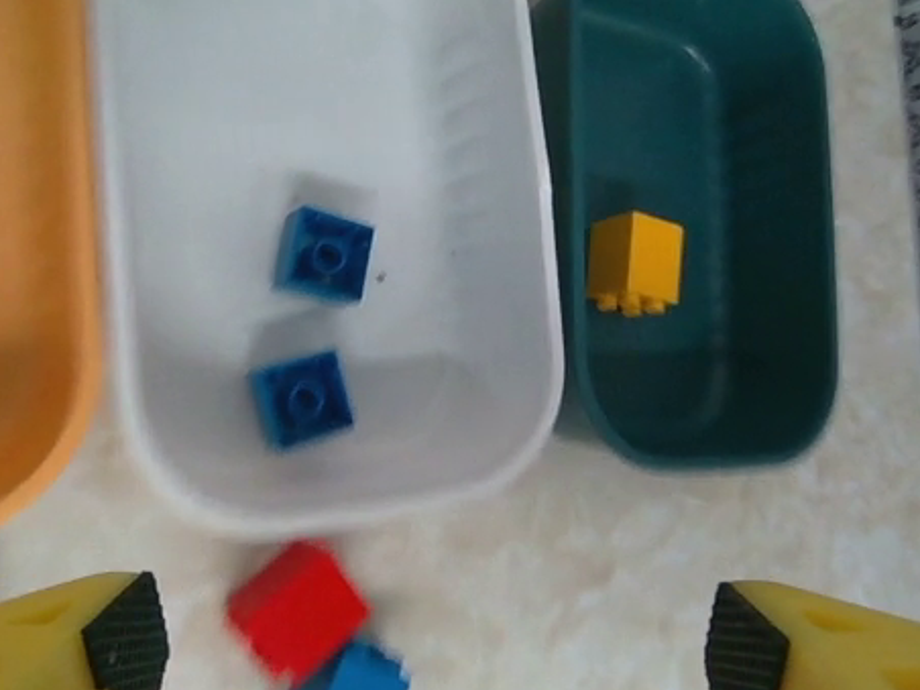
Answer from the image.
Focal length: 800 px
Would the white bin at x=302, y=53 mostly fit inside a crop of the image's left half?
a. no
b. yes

b

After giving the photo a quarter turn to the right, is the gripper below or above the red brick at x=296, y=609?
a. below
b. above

a

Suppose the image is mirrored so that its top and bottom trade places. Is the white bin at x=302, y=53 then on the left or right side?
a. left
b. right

a

